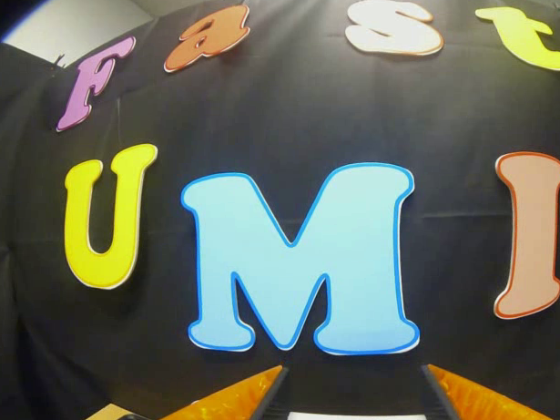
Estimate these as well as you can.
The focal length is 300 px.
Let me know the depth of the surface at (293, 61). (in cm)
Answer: It's 45.2 cm away.
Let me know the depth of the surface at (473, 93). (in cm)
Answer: It's 35.7 cm away.
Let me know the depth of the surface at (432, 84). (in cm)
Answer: It's 37.8 cm away.
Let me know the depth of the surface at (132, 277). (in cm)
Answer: It's 46.9 cm away.
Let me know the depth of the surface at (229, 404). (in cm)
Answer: It's 9.6 cm away.
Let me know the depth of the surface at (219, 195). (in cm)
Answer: It's 42.3 cm away.
